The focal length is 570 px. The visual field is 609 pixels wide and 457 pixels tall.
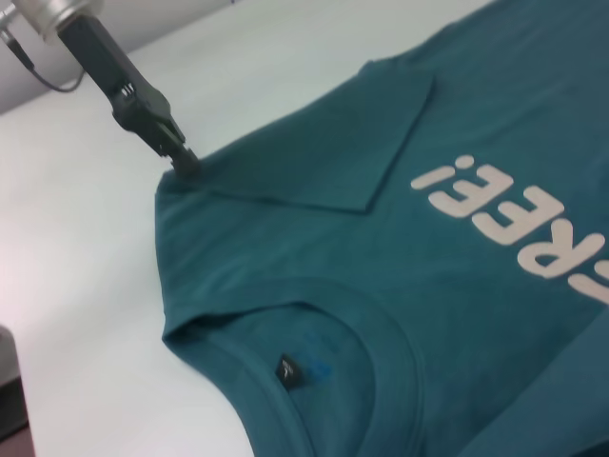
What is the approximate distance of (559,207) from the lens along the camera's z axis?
372 mm

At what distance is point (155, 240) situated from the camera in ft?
1.534

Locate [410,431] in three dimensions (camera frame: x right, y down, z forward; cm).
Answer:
(5.0, 10.1, 29.2)

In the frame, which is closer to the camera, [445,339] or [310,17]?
[445,339]

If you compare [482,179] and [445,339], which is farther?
[482,179]

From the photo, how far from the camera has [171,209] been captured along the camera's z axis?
490 millimetres

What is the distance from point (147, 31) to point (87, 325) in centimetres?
53.1

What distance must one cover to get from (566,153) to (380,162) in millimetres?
133

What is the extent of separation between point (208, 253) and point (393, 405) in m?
0.193

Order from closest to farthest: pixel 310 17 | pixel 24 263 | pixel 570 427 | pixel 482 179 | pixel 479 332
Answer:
pixel 570 427, pixel 479 332, pixel 482 179, pixel 24 263, pixel 310 17

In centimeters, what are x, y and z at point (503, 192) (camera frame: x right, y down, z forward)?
(13.2, -2.6, 39.5)

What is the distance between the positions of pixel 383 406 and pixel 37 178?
0.458 m

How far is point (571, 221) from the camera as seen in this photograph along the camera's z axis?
0.361m

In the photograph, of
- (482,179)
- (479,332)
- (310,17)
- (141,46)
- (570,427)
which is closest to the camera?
(570,427)

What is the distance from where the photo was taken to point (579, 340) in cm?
30.2

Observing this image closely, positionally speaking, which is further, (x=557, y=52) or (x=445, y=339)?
(x=557, y=52)

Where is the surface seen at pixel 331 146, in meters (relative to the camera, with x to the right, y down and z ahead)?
(0.018, -0.072, 0.488)

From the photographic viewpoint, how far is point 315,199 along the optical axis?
445mm

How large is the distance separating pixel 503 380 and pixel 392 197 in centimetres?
16.4

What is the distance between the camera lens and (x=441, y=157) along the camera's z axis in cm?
44.0

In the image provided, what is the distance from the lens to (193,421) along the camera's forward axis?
33.1cm

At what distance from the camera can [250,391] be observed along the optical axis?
0.332m

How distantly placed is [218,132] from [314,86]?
0.109 metres
